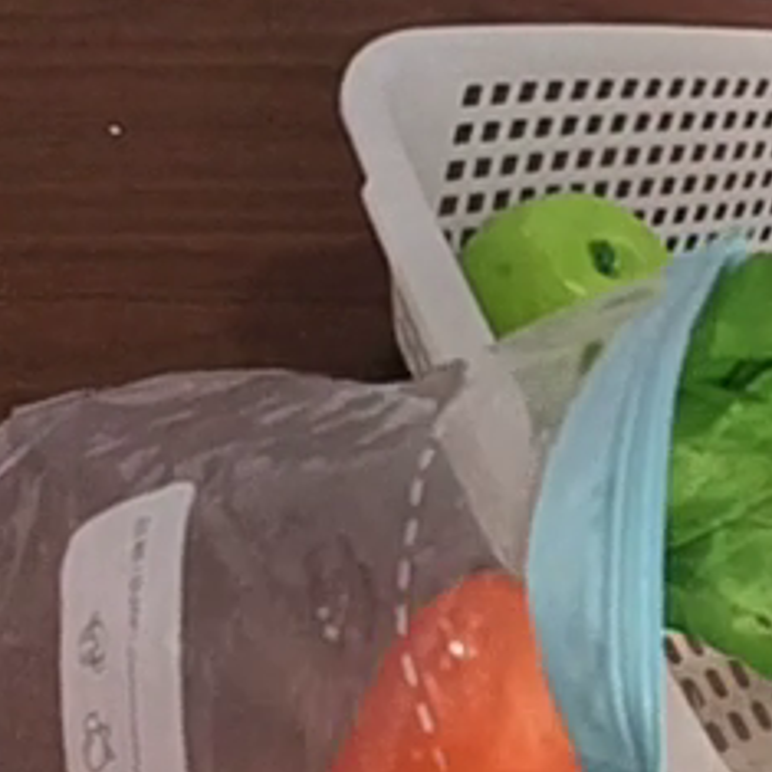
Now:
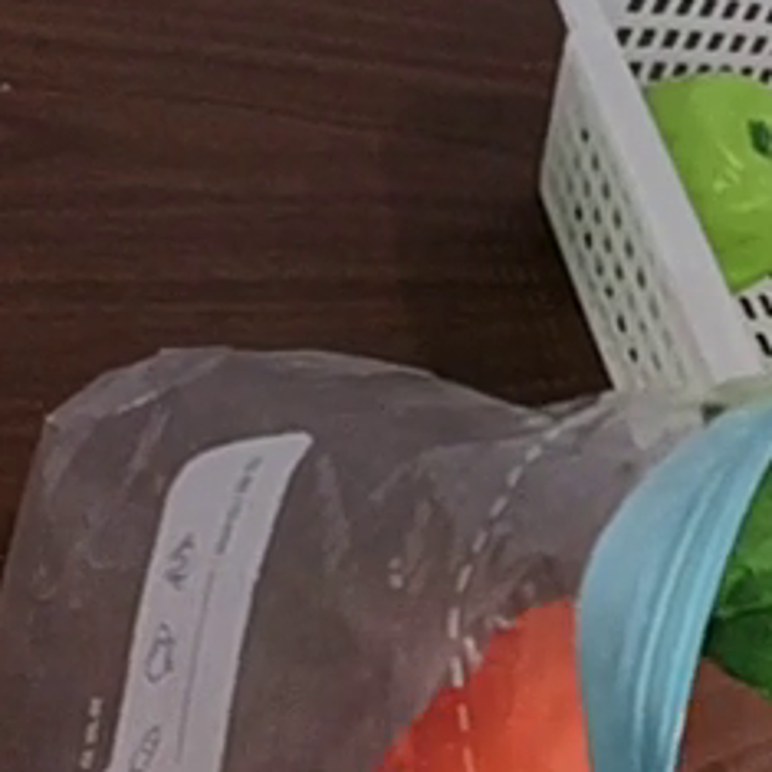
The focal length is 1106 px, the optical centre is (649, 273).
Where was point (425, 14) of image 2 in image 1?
[292, 176]
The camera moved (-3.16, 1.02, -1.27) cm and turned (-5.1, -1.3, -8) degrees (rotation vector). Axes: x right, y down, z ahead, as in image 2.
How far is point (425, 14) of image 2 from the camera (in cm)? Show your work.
Same point in image 1: (292, 176)
Lens distortion: too large to triangulate
Depth: about 42.4 cm
